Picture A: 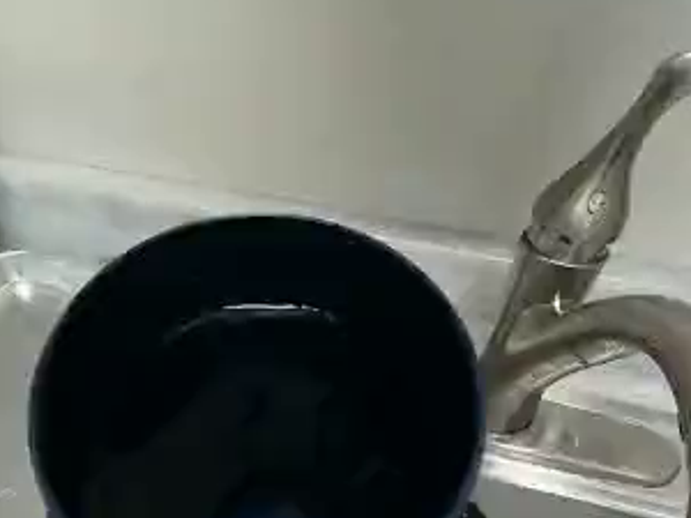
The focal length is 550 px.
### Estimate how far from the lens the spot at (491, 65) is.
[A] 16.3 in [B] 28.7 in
A

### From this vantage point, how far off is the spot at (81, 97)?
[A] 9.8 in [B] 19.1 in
B

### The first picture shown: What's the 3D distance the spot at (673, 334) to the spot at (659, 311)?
0.7 in

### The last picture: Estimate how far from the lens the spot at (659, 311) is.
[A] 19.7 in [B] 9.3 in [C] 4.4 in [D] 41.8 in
B

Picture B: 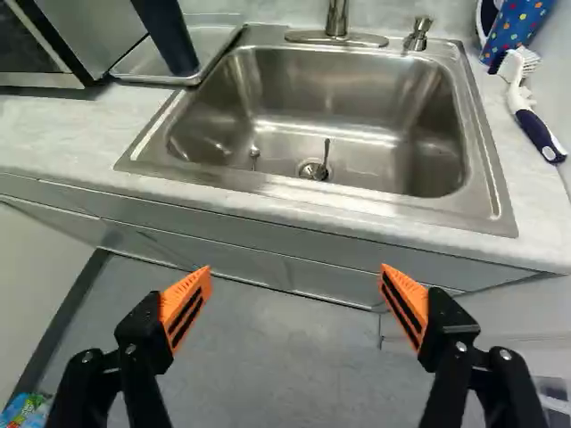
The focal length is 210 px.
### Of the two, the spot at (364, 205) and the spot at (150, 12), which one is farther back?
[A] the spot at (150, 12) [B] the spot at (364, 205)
A

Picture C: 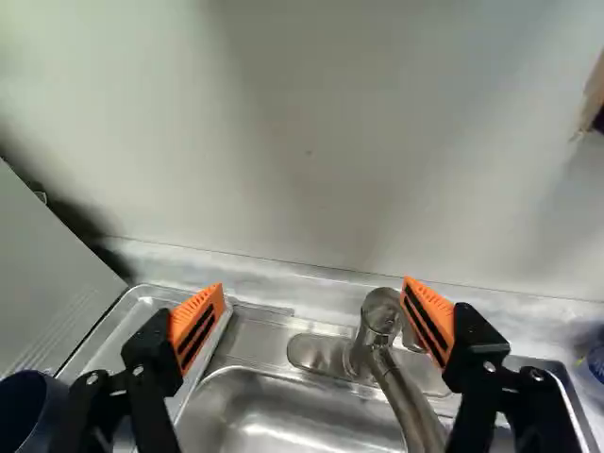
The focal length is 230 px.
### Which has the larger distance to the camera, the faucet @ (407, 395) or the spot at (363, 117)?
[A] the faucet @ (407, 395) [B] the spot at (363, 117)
B

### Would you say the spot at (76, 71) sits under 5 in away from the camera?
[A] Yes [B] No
B

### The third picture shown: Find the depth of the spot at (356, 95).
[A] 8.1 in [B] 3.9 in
A

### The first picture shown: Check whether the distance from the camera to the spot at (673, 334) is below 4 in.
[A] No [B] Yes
A

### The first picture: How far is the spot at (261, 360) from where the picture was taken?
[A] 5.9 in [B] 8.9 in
A

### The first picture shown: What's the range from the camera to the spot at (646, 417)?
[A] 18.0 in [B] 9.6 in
A

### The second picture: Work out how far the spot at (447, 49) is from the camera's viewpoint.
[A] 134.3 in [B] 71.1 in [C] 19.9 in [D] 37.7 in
C

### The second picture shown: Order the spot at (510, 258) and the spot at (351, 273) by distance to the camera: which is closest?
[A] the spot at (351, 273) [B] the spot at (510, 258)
B

